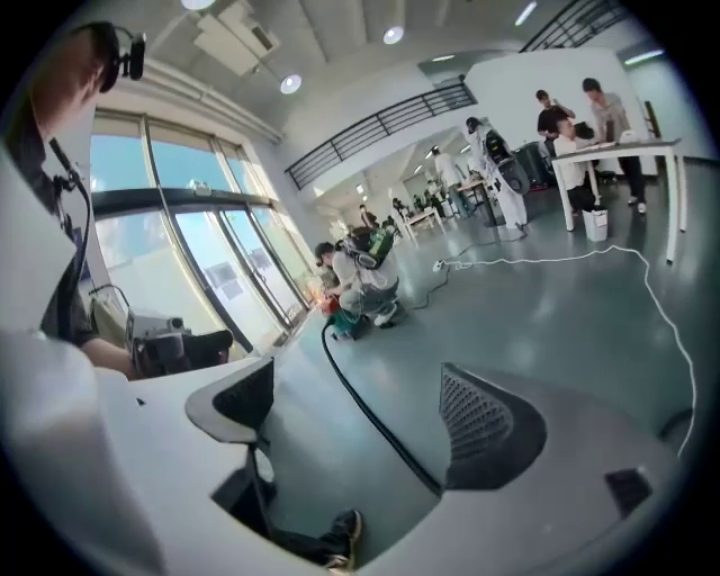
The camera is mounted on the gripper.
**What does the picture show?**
A fisheye view past an open gripper into a bright, high-ceilinged workspace with a grey-green floor, large windows, tables, cables and several people, one of them crouching.

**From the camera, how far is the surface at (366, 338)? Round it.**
5 ft

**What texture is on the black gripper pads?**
Raised, bumpy grid-like texture

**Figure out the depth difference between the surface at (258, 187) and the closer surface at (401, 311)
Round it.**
6 ft

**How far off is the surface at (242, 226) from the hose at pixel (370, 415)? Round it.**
11 ft

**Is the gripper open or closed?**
Open

